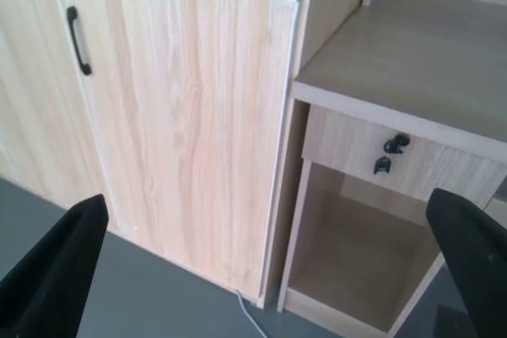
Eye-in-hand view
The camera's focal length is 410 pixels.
Which way should a virtual pan shift the view, left or right, so that the keyed drawer located at (345, 140) drifts toward the centre?
A: right
B: left
A: right
Suppose a toy car drives from the keyed drawer located at (345, 140) straight to the photo's right side. Does it have to cross the middle of the photo?
A: yes
B: no
B: no
